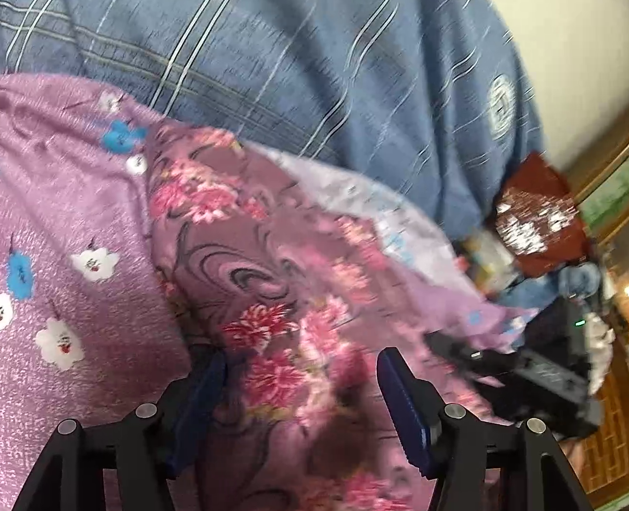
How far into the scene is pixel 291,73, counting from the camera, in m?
0.242 m
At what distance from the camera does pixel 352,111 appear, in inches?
11.6 in
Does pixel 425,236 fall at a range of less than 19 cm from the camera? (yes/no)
no
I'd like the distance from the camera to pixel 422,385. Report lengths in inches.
3.5 in
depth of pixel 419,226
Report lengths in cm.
42.2 cm
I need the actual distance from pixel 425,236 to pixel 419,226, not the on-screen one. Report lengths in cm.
1.9 cm
